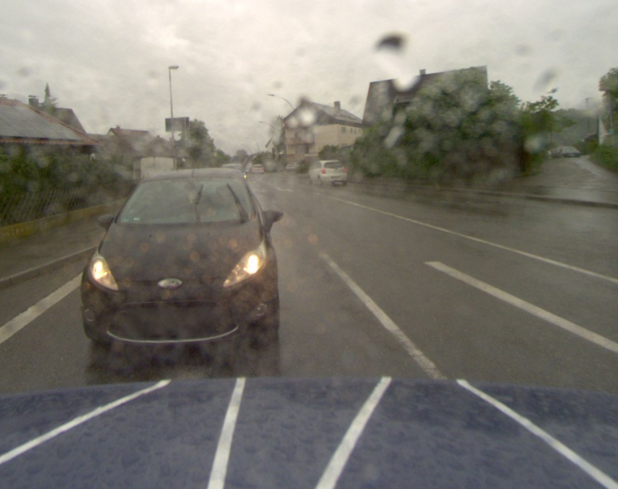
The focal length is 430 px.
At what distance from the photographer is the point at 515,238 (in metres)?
9.25

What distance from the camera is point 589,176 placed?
2009cm

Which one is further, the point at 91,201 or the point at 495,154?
the point at 495,154

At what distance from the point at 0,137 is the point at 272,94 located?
130 feet

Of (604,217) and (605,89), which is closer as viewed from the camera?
(604,217)

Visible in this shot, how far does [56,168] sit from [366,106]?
34.3 m

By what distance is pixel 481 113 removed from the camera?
21.5 m

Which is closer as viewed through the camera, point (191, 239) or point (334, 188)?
point (191, 239)

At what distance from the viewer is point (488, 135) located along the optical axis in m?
20.9

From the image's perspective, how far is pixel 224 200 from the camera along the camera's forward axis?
5.17 meters

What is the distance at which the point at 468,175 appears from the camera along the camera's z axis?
22291 millimetres

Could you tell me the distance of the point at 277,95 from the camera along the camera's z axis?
1997 inches

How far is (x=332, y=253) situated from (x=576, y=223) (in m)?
6.35

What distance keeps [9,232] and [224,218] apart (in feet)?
18.2

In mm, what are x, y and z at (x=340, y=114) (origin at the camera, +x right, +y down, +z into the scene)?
(4939, -21727, 70775)

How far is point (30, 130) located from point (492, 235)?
58.3 feet

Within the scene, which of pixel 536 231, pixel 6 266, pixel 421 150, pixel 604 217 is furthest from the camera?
pixel 421 150

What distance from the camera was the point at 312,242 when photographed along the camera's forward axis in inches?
348

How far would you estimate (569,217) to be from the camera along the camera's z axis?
11759mm

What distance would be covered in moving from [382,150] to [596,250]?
68.8ft

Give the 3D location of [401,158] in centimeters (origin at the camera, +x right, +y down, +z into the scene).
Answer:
(515, -510, 2550)

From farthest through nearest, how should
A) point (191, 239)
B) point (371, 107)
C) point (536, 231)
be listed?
point (371, 107), point (536, 231), point (191, 239)

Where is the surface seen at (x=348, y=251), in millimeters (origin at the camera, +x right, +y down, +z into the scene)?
(630, 66, 8062)
